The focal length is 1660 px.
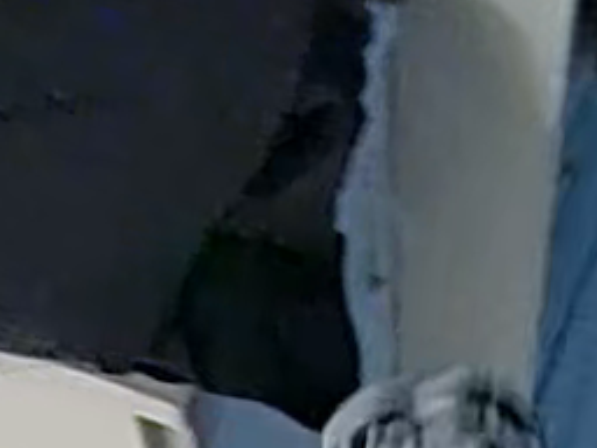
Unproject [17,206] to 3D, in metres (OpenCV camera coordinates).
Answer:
(-0.122, -0.008, 0.726)

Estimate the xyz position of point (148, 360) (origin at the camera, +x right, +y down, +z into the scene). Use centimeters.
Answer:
(-6.2, 5.6, 69.1)

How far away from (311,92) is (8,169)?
0.459ft

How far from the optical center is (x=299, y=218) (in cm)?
73.6

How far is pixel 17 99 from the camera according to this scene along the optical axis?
746 millimetres

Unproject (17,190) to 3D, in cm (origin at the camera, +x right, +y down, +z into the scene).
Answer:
(-12.3, -1.5, 73.0)

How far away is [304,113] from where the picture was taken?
0.752m

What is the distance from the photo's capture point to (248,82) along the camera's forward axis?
737 millimetres

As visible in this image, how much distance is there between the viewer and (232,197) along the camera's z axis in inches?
28.25

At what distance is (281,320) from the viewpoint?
0.734m

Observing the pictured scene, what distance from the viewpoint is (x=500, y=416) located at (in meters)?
0.537

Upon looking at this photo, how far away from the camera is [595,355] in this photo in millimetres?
1579

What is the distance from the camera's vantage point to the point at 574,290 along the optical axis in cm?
158.8
